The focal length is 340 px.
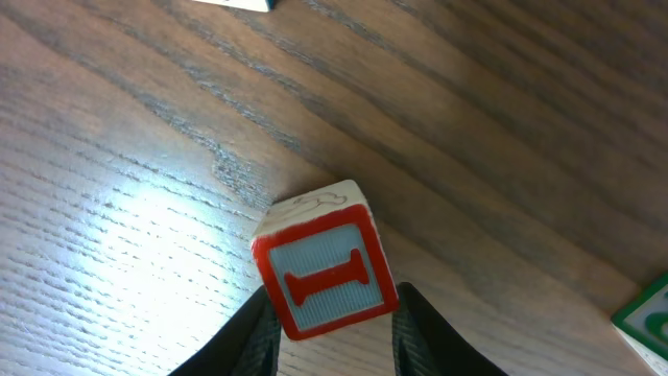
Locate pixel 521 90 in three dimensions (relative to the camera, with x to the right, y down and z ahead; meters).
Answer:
(0.061, -0.031, 0.108)

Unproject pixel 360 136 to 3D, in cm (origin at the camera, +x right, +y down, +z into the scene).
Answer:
(0.9, -1.6, 10.7)

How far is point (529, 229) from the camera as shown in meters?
0.117

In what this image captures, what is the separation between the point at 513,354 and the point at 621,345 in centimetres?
4.3

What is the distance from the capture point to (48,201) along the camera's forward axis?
104 mm

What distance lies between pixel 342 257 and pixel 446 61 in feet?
0.226

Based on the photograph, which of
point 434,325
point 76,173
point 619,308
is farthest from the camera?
point 619,308

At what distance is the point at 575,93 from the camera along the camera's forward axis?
0.109m

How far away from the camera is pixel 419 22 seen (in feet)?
0.335

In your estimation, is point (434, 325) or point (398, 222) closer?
point (434, 325)

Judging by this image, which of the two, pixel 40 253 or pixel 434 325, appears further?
pixel 40 253

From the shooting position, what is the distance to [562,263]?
12.0 centimetres

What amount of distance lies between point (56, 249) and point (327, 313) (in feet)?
0.296

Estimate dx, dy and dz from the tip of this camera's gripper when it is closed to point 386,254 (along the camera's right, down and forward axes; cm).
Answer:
(1.9, -1.2, 2.0)

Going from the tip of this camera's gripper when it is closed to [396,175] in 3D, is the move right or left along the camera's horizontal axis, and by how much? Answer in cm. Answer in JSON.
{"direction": "right", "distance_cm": 2.1}

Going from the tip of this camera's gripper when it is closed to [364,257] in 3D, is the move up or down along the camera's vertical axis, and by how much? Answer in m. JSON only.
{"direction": "up", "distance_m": 0.018}

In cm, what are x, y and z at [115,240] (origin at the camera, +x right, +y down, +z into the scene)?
(-6.9, 1.7, 10.7)

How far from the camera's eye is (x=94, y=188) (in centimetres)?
10.4

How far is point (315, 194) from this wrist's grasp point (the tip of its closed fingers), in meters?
0.034

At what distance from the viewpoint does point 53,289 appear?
4.29 inches

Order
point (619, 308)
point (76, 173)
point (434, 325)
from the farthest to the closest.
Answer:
point (619, 308) → point (76, 173) → point (434, 325)

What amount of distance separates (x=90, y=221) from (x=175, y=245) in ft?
0.089

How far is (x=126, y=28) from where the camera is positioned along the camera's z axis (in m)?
0.097

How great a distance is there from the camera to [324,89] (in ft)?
0.339

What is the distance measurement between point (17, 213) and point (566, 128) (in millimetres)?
177

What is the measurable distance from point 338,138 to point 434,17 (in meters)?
0.047
